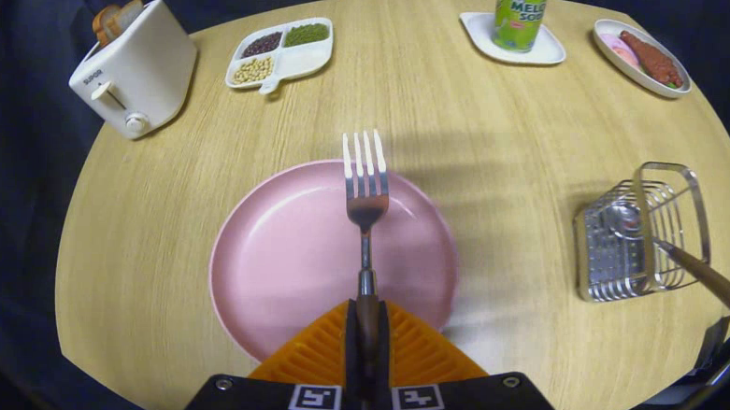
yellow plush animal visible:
NO.
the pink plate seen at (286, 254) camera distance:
10.2 in.
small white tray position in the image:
(546, 52)
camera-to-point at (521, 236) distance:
9.3 in.
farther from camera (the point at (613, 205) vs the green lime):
Not in this picture.
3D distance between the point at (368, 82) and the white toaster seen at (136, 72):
11.8 in.
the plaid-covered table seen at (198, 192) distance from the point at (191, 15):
No plaid-covered table visible.
